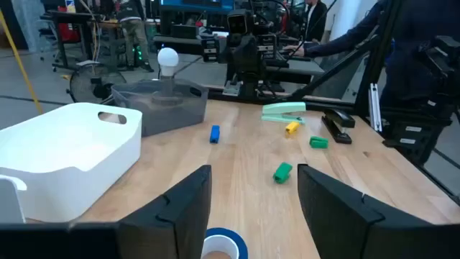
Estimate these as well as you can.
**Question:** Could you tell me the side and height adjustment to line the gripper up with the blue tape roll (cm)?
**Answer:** Shift 3.0 cm left and 13.6 cm down.

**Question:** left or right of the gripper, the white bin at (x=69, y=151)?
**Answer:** Left, that's it.

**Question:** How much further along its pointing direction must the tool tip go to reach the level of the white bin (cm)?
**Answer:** Something like 27.0 cm.

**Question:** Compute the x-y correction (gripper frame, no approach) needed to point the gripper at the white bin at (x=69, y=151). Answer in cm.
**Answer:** The gripper should go 29.6 cm left and 11.5 cm down.

